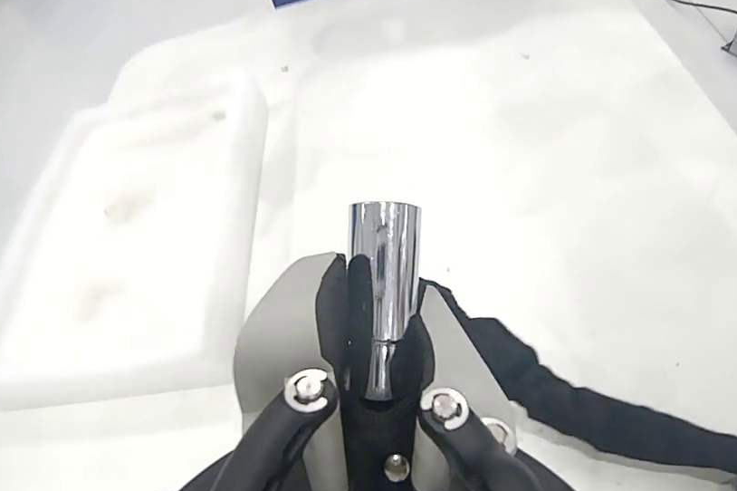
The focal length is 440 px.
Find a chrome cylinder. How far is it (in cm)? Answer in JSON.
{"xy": [385, 270], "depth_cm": 10.7}
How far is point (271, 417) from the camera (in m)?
0.080
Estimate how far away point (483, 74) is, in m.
0.403
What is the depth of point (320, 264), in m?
0.114
